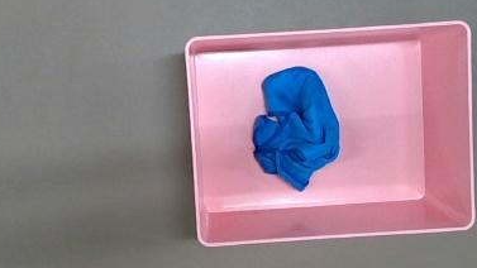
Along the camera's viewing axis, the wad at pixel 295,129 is 24.2 in out.
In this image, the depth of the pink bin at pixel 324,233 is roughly 22.7 in.
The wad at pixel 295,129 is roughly 4.3 in across.
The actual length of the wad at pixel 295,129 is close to 6.2 in.
